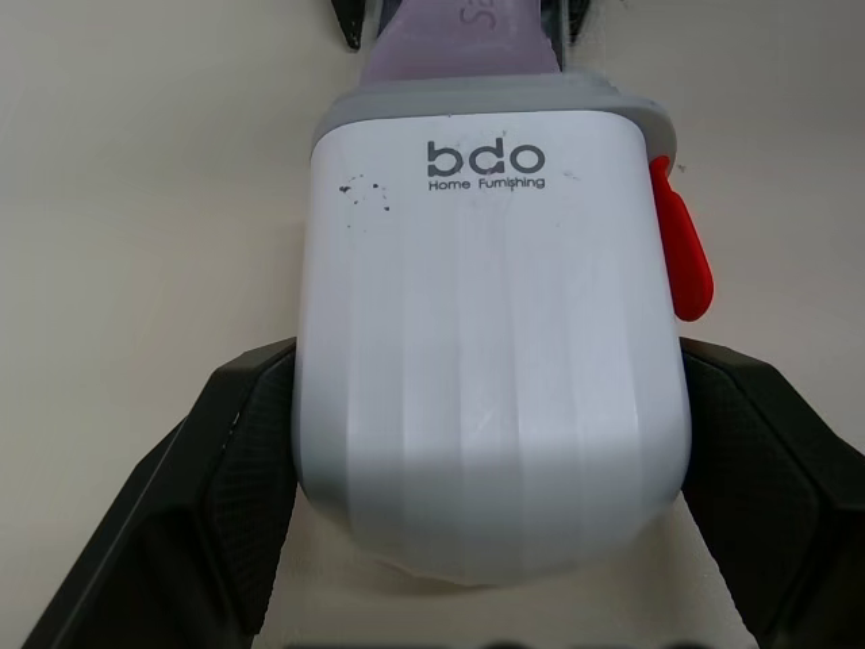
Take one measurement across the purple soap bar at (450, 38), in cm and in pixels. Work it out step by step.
True span ≈ 3.7 cm
Edges: (378, 42), (544, 33)
Apparent span = √((544 - 378)² + (42 - 33)²) = 166 px
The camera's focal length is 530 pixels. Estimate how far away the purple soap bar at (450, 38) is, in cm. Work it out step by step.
Distance = focal length · true span / apparent span = 530 · 3.7 / 166 = 11.8 cm
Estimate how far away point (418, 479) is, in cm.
6.8
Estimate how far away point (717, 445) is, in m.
0.076
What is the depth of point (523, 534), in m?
0.067
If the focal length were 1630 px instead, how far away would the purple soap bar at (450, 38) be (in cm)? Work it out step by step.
Distance = focal length · true span / apparent span = 1630 · 3.7 / 166 = 36.3 cm
